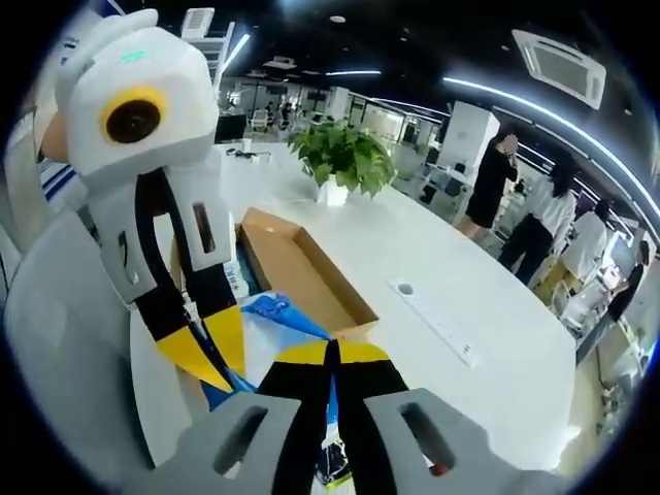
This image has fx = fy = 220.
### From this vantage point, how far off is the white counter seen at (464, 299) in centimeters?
50.2

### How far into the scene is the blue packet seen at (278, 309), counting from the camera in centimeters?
13.7

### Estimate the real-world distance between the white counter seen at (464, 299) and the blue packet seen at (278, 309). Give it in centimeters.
55.3

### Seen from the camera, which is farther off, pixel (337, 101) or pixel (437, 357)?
pixel (337, 101)

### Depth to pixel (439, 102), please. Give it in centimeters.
437.0

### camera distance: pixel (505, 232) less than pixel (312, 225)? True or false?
false

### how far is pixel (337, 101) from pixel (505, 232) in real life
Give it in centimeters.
572.3

